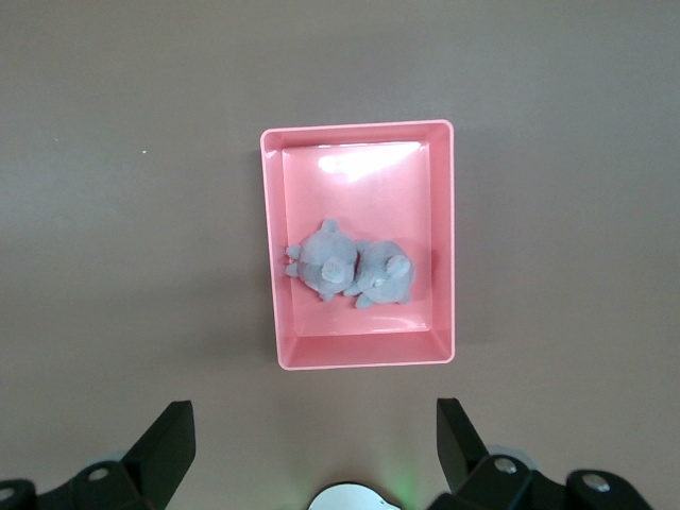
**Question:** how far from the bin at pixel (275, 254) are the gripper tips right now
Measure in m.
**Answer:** 0.416

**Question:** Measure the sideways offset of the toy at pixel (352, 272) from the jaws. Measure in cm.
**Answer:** right: 2.9

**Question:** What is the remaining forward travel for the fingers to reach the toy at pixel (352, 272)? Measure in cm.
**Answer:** 42.0

